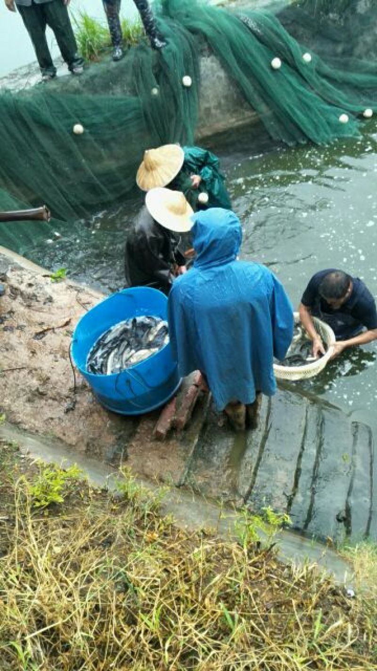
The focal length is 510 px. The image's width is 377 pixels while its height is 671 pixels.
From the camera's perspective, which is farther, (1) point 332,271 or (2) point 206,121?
(2) point 206,121

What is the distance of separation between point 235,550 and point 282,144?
697cm

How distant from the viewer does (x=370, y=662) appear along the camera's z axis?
246 cm

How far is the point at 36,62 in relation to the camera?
8.34 meters

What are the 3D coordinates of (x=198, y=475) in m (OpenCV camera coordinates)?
(0.08, 1.04, 3.80)

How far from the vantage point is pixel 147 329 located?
167 inches

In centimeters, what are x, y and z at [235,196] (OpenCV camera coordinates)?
(69, -204, 751)

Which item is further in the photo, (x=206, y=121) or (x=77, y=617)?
(x=206, y=121)

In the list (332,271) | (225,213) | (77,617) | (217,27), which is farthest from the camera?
(217,27)

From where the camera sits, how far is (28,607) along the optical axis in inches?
99.8

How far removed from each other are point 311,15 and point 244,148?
2264 millimetres

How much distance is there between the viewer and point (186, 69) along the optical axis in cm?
756

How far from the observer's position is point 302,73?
25.6 ft

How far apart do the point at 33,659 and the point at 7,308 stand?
3.33m

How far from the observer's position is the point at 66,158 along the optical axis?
24.2 ft

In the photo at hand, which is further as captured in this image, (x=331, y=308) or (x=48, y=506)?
(x=331, y=308)

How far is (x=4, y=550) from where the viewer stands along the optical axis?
2863 millimetres

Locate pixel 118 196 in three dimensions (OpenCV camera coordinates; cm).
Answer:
(-107, -213, 785)

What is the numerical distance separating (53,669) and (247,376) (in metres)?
2.02

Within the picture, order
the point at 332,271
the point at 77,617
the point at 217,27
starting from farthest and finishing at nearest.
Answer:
the point at 217,27
the point at 332,271
the point at 77,617

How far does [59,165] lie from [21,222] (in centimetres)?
98

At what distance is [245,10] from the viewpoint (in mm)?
7820

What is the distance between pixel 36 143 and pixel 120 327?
13.6 ft
